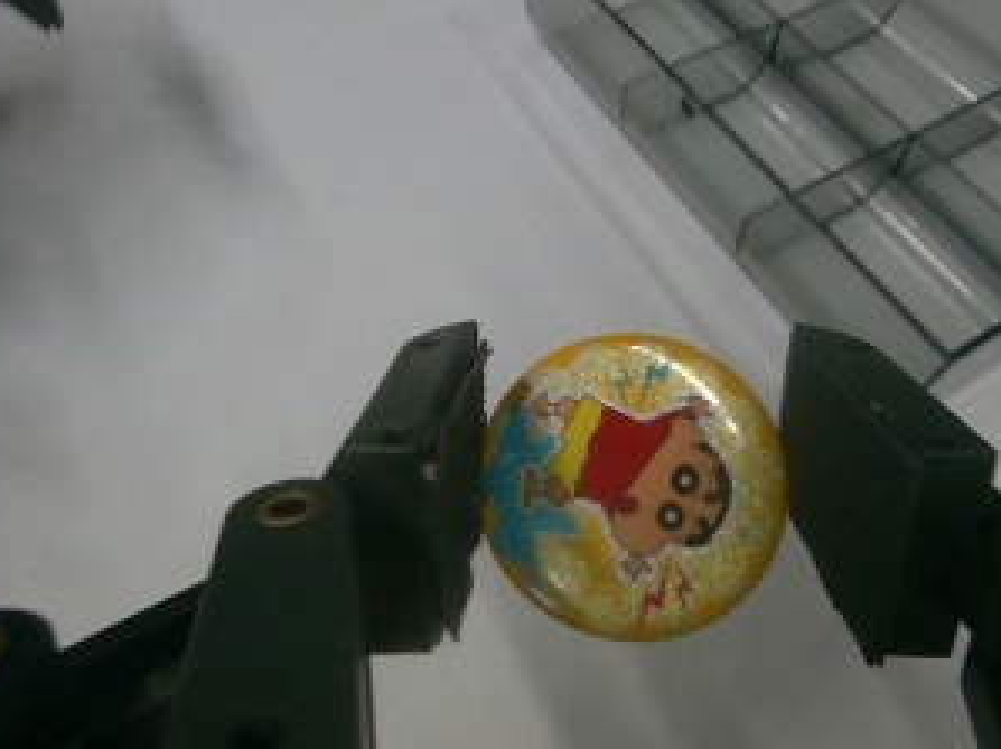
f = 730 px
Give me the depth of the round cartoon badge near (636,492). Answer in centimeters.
That's 8.4 cm.
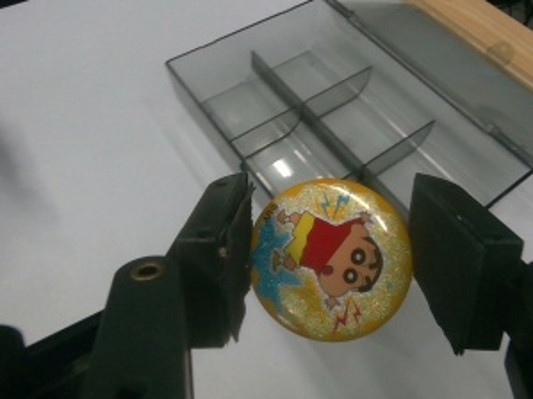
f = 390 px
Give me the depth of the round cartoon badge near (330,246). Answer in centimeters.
That's 8.4 cm.
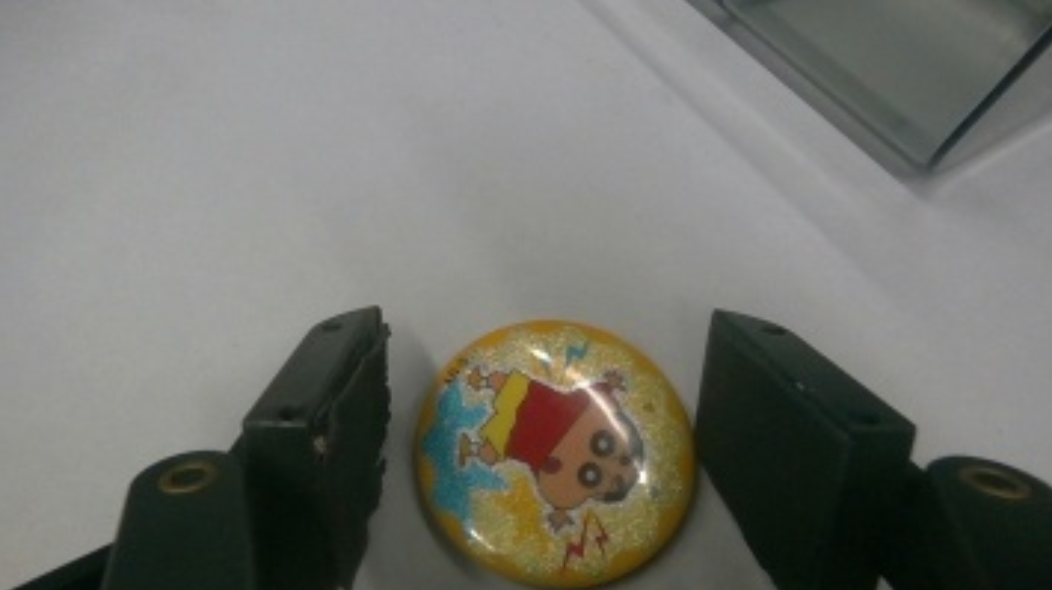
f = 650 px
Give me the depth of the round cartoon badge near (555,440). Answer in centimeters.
That's 10.2 cm.
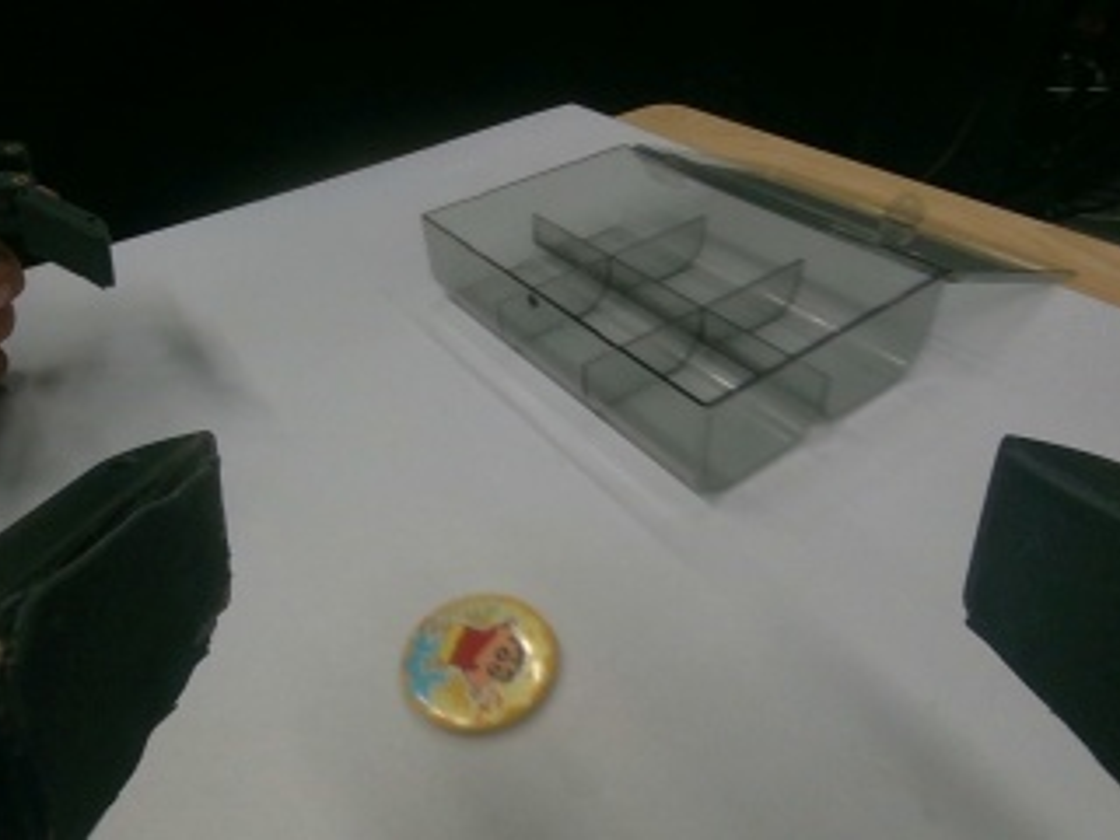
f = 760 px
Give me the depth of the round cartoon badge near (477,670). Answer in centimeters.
That's 21.0 cm.
